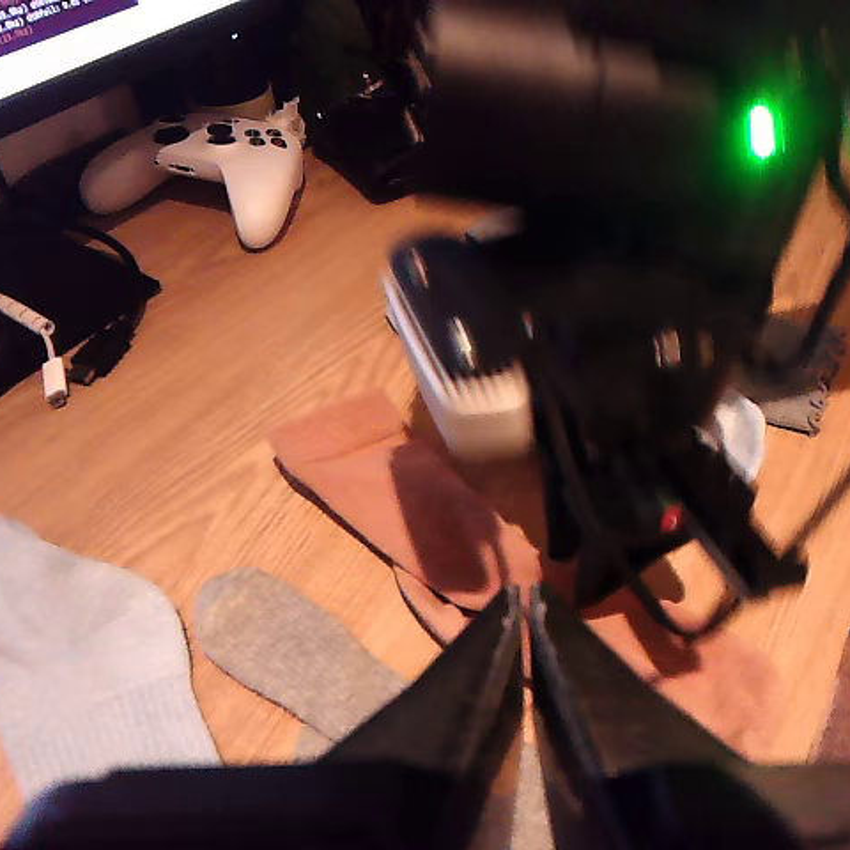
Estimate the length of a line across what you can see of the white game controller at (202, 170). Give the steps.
True span ≈ 13.5 cm
Opposite edges: (106, 149), (294, 192)
Apparent span = √((294 - 106)² + (192 - 149)²) = 193 px
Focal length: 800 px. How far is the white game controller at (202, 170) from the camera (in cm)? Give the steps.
Distance = focal length · true span / apparent span = 800 · 13.5 / 193 = 56.0 cm
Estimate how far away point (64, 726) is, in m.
0.305
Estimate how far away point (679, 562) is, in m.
0.360
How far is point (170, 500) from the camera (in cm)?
39.1
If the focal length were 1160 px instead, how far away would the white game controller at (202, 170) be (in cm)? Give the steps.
Distance = focal length · true span / apparent span = 1160 · 13.5 / 193 = 81.1 cm
